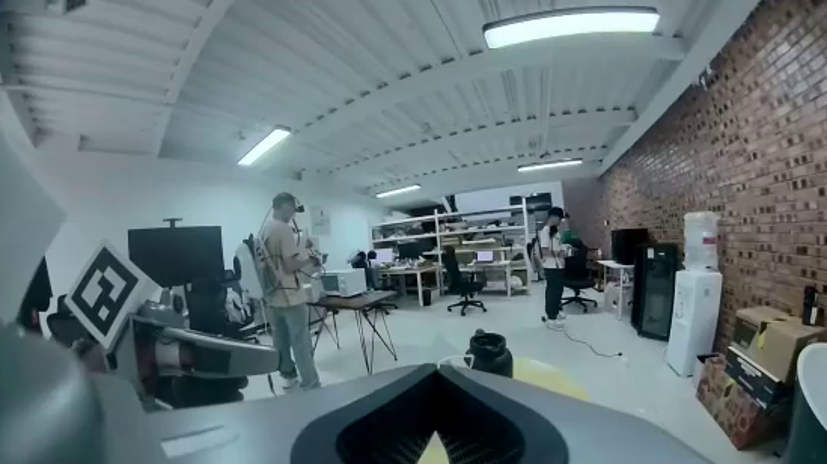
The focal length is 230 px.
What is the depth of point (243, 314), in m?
2.355
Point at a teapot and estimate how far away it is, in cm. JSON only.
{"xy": [487, 351], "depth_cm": 52.9}
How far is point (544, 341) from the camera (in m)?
2.404
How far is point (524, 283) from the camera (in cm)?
453.8
